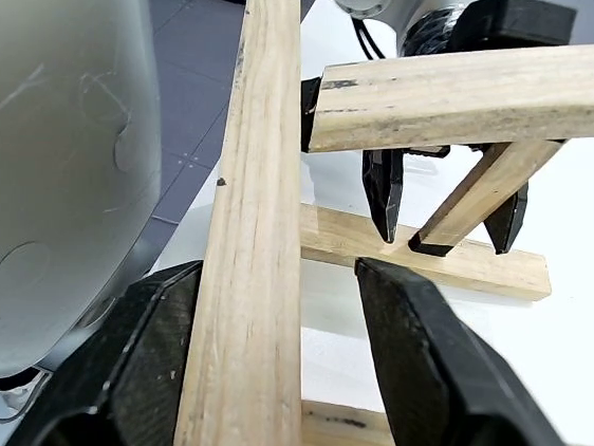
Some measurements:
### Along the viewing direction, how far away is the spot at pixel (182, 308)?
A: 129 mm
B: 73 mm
B

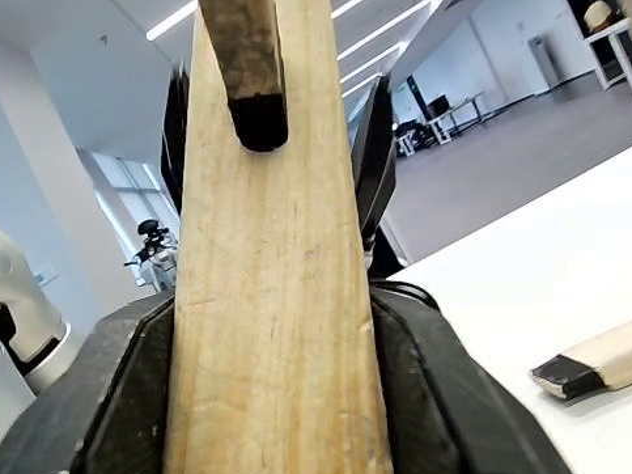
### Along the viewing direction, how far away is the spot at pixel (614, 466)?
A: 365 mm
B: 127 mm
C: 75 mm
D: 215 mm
D

